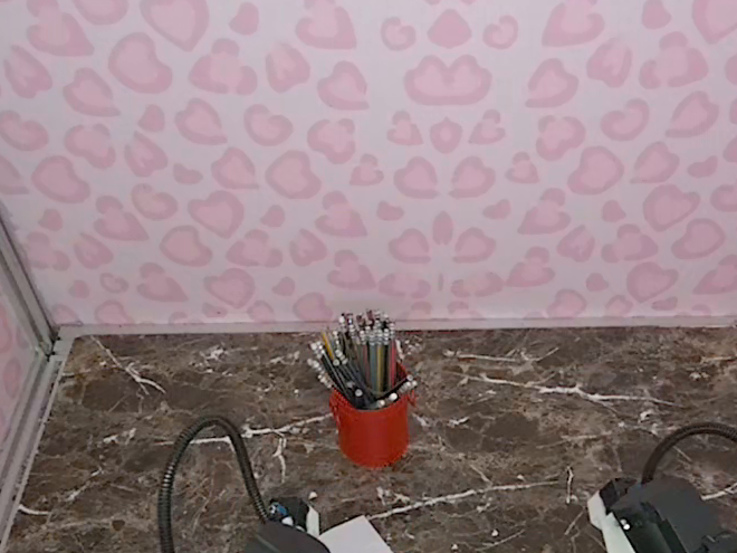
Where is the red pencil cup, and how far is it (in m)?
(376, 438), 1.052 m
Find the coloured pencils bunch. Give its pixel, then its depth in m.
(361, 354), 0.992 m
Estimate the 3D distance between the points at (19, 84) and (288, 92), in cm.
31.3
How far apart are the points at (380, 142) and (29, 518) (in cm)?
63.8
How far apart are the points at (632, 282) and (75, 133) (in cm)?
78.2
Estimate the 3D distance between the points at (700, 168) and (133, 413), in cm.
81.5
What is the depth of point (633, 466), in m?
1.07
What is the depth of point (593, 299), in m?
1.24
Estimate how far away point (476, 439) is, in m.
1.11
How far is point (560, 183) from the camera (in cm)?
108.8
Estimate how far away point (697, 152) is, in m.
1.06
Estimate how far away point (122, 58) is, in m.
0.95
